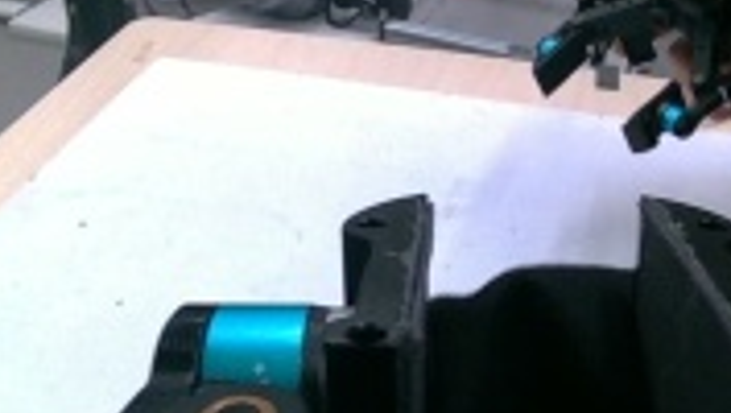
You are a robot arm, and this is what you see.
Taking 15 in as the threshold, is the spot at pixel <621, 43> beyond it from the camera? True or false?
True.
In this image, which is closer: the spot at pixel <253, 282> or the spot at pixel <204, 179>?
The spot at pixel <253, 282>.
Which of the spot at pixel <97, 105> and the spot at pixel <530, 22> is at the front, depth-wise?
The spot at pixel <97, 105>.
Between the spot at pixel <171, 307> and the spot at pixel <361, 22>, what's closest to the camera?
The spot at pixel <171, 307>.
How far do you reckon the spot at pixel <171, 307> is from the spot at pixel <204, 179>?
5.3 in.
